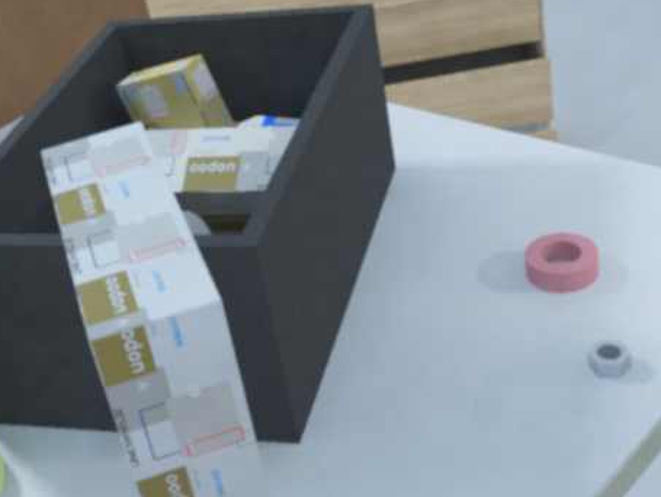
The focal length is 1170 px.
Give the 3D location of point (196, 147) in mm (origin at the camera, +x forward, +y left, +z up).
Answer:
(997, 115, 87)

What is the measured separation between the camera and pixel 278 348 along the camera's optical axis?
78.5cm

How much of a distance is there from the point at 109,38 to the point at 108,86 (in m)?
0.045

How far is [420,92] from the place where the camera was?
8.653 ft

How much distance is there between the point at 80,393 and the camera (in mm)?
856

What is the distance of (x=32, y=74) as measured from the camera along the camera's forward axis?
1.362 m

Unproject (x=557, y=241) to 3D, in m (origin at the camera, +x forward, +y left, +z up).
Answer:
(0.959, -0.182, 0.005)

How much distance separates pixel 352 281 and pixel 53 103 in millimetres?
294

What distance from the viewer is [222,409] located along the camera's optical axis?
0.509m

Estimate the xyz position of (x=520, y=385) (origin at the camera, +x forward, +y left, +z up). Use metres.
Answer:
(0.851, -0.135, -0.098)

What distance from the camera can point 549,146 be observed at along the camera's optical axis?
1.123 metres

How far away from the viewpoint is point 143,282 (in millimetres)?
499

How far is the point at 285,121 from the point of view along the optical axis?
3.452 feet

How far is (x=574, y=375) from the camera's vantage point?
852 mm
